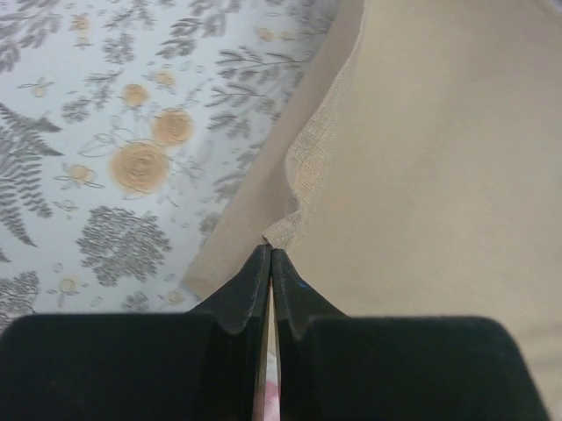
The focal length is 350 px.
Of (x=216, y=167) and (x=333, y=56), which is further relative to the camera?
(x=333, y=56)

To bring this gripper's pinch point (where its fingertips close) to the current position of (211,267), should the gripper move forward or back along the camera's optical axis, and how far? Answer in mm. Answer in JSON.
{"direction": "forward", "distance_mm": 110}

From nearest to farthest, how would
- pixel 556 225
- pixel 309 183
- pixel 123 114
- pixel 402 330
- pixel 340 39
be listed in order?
pixel 402 330
pixel 309 183
pixel 123 114
pixel 340 39
pixel 556 225

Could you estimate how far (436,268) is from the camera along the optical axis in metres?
0.308

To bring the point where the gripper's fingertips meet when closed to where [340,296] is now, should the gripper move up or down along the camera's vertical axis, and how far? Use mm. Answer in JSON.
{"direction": "down", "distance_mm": 50}

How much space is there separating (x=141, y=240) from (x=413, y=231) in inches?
9.02

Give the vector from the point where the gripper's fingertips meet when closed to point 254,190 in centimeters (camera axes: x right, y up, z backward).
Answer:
(-1.4, 3.6, -12.6)

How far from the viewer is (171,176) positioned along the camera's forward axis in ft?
0.866

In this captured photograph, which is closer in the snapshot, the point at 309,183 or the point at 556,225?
the point at 309,183

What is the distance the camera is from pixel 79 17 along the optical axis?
0.266m

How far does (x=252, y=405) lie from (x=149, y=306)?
0.641ft

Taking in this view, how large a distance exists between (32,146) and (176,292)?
0.147 metres

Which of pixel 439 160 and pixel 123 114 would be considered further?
pixel 439 160

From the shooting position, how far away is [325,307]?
84 millimetres

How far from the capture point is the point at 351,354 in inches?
1.23

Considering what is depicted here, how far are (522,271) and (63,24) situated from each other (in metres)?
0.456

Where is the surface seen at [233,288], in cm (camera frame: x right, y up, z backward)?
(-1.1, -2.1, -9.7)

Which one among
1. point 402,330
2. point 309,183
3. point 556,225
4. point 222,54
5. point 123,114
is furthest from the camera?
point 556,225

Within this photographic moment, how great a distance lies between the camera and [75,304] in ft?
0.768

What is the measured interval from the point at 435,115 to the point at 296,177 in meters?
0.221

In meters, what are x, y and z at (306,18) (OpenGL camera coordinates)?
(0.030, 0.181, -0.317)

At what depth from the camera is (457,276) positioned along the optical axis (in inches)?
12.26

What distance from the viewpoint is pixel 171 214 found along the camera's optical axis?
26.0cm

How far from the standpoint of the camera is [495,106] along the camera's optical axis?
35.6 centimetres

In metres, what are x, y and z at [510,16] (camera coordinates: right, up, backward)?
(0.266, 0.222, -0.383)

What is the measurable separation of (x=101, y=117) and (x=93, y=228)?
3.34 inches

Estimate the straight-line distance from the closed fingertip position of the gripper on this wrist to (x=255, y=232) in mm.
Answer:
119
